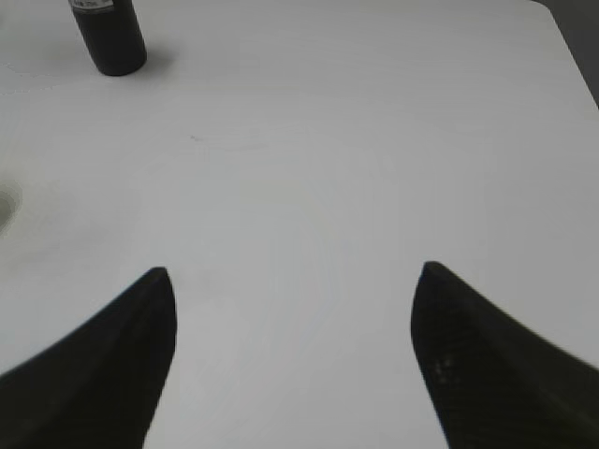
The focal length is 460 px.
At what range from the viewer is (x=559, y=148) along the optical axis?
1.428 ft

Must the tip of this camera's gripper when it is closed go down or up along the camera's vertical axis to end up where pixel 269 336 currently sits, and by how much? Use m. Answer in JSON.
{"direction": "down", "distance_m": 0.066}

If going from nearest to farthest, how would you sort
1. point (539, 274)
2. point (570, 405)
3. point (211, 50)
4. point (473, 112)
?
1. point (570, 405)
2. point (539, 274)
3. point (473, 112)
4. point (211, 50)

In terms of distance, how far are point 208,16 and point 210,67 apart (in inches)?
4.19

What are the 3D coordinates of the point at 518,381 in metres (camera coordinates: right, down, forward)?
(0.035, 0.028, 0.075)

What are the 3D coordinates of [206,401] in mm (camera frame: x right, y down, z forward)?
(-61, 125, 298)

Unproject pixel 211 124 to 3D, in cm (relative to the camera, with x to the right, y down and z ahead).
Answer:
(-8.9, -8.3, 45.9)

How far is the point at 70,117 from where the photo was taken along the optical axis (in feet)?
1.530

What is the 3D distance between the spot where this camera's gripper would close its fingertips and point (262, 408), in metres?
0.204

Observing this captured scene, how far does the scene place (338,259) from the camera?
363 mm

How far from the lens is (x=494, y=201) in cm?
39.6

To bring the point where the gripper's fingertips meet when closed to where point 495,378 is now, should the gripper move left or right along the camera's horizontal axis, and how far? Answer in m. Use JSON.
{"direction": "right", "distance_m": 0.036}

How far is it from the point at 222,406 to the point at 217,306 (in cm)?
7.0

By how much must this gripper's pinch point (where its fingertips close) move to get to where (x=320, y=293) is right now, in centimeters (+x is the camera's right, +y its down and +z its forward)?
(1.5, 3.9, 22.3)

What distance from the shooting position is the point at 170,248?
0.370m

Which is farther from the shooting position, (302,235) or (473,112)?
(473,112)

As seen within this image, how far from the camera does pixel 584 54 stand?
0.711 metres

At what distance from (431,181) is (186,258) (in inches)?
8.75

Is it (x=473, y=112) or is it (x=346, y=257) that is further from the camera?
(x=473, y=112)

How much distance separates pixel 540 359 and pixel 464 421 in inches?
1.02

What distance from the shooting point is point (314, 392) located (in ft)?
0.990

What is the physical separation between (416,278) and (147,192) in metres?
0.240

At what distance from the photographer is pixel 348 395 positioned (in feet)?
0.986

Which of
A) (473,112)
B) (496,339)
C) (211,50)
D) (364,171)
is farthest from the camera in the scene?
(211,50)

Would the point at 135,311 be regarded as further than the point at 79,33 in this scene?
No

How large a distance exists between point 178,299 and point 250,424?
0.104 meters

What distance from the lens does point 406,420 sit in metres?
0.291
